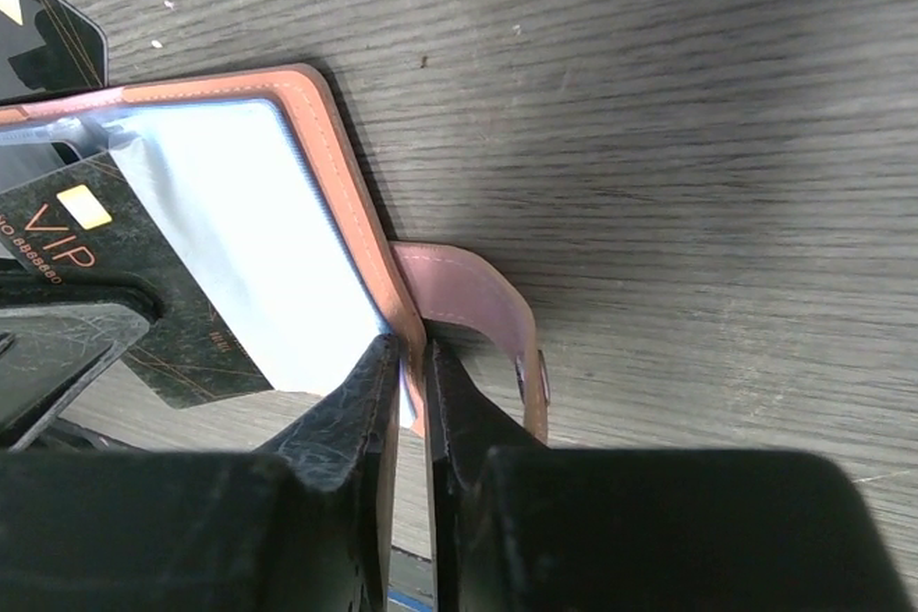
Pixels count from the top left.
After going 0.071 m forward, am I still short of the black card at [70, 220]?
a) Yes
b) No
b

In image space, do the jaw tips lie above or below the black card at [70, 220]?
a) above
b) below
b

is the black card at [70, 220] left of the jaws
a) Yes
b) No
a

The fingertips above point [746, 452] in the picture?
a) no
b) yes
b

